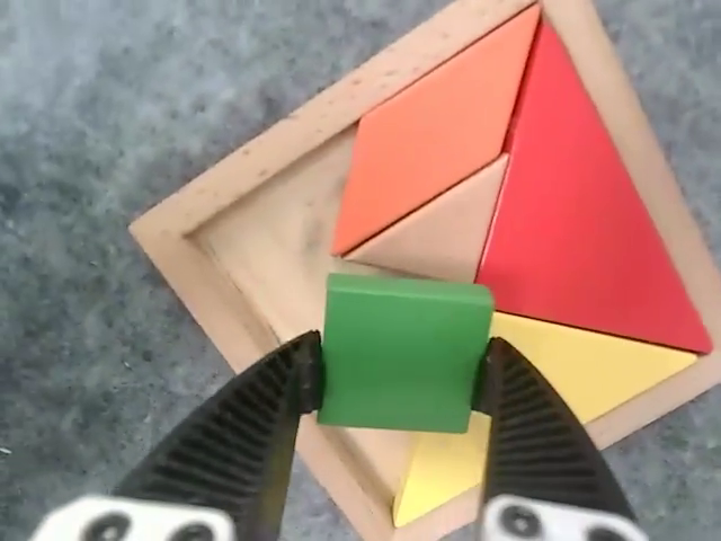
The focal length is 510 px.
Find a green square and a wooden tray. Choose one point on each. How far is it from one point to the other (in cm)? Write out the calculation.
Green square: pixel (406, 339), depth ≈ 11.7 cm
Wooden tray: pixel (272, 140), depth ≈ 12.4 cm
Difference across the image ≈ 5.7 cm
Depth difference = 12.4 - 11.7 = 0.7 cm
Straight-line distance = sqrt(difference across the image^2 + depth difference^2) = sqrt(5.7^2 + 0.7^2) = 5.7 cm
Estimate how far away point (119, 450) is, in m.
0.154
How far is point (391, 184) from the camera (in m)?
0.127
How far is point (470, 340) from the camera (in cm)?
11.6
